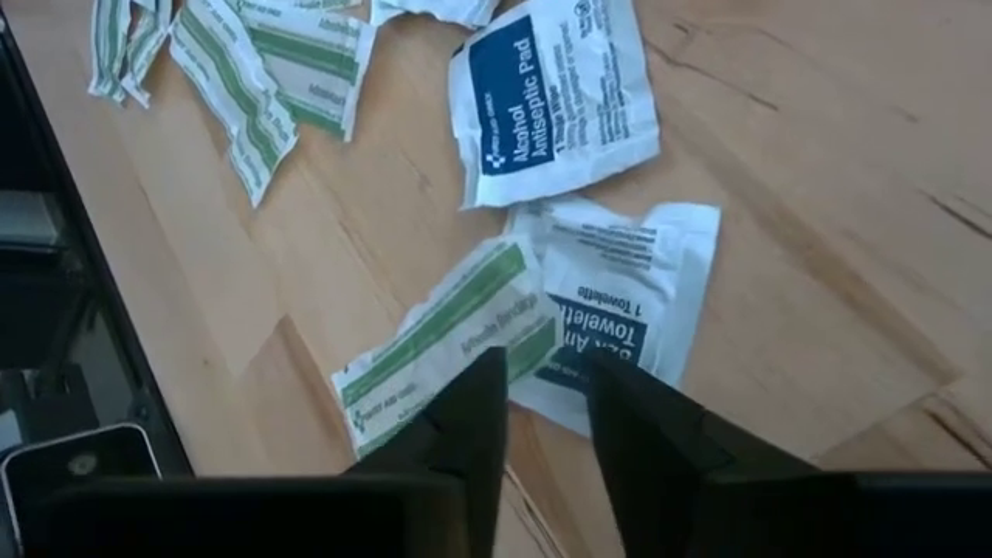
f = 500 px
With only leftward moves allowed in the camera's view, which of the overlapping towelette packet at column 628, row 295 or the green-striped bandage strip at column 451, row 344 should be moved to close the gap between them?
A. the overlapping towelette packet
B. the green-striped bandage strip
A. the overlapping towelette packet
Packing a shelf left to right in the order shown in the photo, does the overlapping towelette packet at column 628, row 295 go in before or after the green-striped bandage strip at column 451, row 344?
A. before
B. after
B. after
